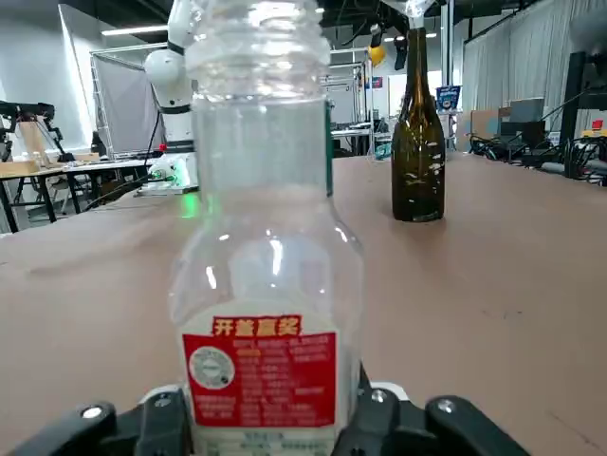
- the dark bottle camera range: 57.5 cm.
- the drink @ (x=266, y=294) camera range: 9.5 cm.
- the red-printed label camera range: 9.8 cm.
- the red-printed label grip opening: 4.0 cm.
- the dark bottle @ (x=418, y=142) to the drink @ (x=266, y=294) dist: 53.8 cm.
